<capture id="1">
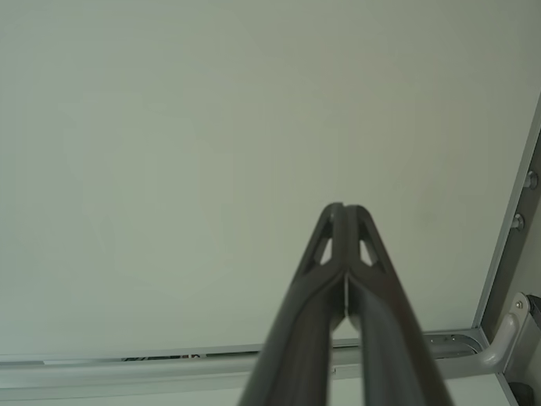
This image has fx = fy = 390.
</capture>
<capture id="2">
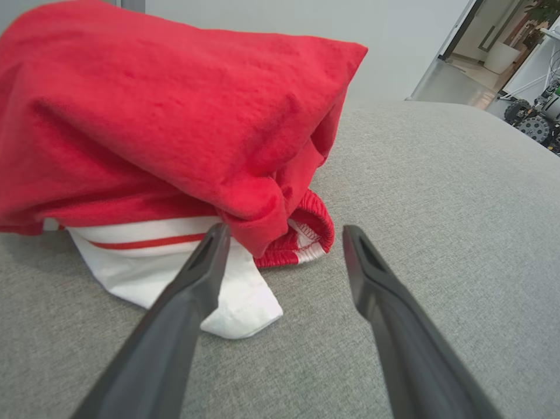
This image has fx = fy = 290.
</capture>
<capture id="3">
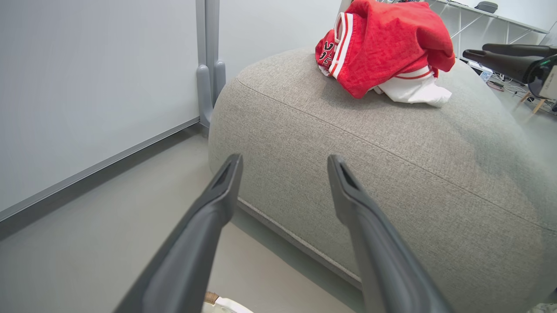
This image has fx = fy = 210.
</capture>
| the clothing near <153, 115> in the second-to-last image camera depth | 106 millimeters |
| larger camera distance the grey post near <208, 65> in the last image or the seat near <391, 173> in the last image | the grey post |
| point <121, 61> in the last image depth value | 405 millimeters |
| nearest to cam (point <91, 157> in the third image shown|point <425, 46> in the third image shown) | point <425, 46> in the third image shown |
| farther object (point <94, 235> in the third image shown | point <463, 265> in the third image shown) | point <94, 235> in the third image shown |
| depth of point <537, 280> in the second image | 265 millimeters |
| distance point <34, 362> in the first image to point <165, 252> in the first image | 452 millimeters |
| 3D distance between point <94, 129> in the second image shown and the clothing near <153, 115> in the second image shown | 21 millimeters |
